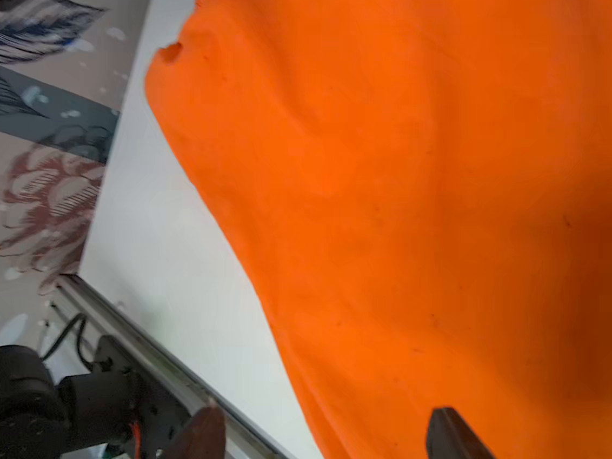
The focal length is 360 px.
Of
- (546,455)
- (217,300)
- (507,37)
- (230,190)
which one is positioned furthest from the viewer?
(217,300)

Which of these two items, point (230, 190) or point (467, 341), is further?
point (230, 190)

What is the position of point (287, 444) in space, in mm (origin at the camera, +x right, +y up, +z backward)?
(-13, -145, -269)

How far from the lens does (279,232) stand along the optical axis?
0.270 m

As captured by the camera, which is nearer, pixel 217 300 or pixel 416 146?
pixel 416 146

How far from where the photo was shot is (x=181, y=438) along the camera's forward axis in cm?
8.1

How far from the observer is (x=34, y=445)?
0.951 ft

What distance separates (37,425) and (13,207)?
0.385 meters

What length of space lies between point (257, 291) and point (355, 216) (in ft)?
0.310

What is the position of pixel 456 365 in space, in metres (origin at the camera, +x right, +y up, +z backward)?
(0.079, -0.066, -0.189)

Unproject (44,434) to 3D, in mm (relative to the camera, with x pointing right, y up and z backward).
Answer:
(-199, -146, -293)

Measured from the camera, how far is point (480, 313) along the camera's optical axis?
18.6 centimetres

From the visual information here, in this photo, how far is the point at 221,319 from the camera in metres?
0.339

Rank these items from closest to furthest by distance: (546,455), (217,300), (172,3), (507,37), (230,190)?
(546,455), (507,37), (230,190), (217,300), (172,3)

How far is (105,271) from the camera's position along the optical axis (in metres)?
0.510

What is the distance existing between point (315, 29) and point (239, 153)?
105mm

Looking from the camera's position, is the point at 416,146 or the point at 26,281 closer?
the point at 416,146

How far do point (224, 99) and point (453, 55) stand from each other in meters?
0.179

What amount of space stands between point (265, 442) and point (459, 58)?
28.3 centimetres

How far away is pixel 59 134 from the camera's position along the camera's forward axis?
0.569m

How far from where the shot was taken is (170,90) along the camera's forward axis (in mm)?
330

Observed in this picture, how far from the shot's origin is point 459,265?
0.638 ft

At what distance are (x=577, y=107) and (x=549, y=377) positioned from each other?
0.400ft
